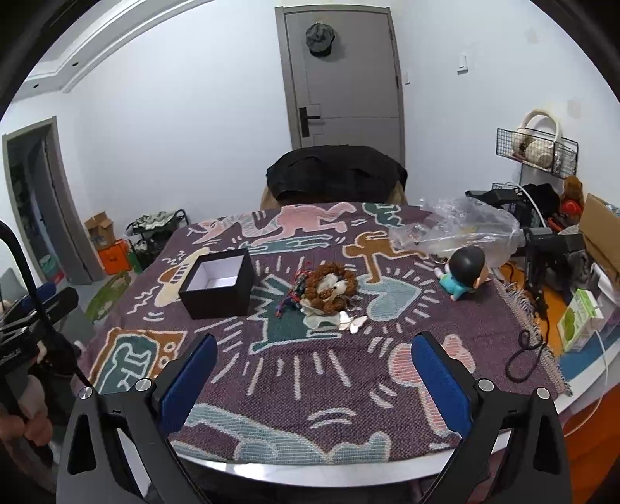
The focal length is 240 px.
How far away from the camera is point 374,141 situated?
1624 mm

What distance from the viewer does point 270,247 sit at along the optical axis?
0.54 metres

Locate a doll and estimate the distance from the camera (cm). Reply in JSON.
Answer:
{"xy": [463, 271], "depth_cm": 29.6}

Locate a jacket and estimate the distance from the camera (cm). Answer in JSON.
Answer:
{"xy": [335, 171], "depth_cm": 78.8}

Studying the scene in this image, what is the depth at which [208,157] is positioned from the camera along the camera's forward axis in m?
1.63

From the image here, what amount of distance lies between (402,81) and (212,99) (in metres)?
1.44

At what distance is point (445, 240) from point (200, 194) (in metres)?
1.94

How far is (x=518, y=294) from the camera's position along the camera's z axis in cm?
28.9

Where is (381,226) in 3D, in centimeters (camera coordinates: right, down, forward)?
(16.7, -10.0, 56.6)

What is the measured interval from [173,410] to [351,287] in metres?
0.33

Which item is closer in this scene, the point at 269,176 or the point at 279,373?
the point at 279,373

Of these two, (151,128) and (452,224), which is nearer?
(452,224)

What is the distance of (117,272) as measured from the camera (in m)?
2.03

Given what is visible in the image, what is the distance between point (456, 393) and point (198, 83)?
6.930 feet

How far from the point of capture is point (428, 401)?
212 millimetres

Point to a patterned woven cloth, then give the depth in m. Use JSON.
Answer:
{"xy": [310, 368], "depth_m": 0.273}

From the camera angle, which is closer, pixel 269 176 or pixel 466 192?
pixel 466 192

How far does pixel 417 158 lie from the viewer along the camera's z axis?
146.1cm

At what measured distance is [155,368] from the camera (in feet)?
0.90

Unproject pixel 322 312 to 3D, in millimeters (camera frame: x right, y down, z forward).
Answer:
(12, 66, 341)
